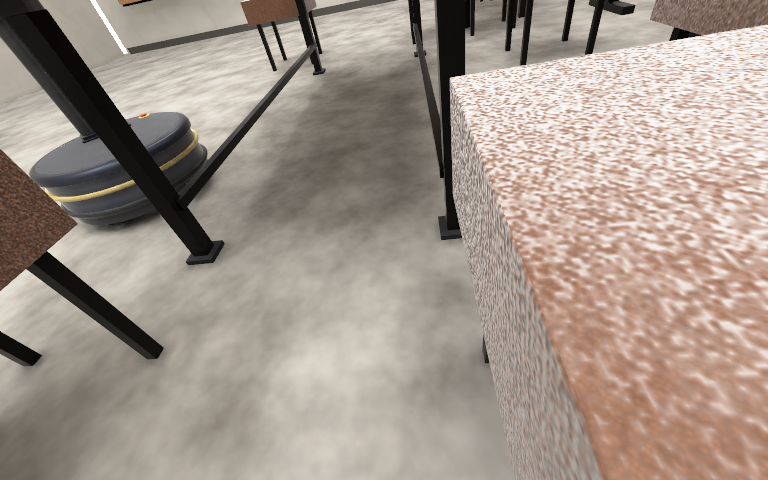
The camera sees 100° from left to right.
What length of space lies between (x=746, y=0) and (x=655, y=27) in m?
1.842

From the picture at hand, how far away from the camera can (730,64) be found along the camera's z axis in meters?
0.263

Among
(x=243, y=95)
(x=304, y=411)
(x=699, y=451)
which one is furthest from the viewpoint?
(x=243, y=95)

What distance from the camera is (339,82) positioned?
2.271 meters

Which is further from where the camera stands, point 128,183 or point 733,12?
point 128,183

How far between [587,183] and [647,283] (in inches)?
2.86

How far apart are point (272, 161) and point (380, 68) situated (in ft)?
4.390

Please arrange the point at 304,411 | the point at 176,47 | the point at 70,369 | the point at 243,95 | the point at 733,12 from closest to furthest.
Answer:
the point at 304,411
the point at 733,12
the point at 70,369
the point at 243,95
the point at 176,47

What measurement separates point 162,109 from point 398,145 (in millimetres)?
2227

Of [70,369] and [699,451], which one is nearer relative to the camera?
[699,451]

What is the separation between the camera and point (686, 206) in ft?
0.513

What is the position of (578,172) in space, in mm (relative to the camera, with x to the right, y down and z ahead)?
(115, -40, 191)

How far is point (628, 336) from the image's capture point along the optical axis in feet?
0.378

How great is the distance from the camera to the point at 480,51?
7.397 feet

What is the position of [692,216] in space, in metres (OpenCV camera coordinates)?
(0.145, -0.011, 0.151)

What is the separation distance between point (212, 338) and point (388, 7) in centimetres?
538.5

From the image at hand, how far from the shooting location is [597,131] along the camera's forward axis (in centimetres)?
22.1

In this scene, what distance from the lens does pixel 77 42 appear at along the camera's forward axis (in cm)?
505.5

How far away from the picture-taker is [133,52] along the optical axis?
5.800 meters

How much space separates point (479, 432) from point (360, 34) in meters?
3.930

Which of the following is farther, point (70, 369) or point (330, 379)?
point (70, 369)

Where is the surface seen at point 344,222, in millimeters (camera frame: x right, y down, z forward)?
(-130, -58, 1058)

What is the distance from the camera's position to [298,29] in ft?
15.078
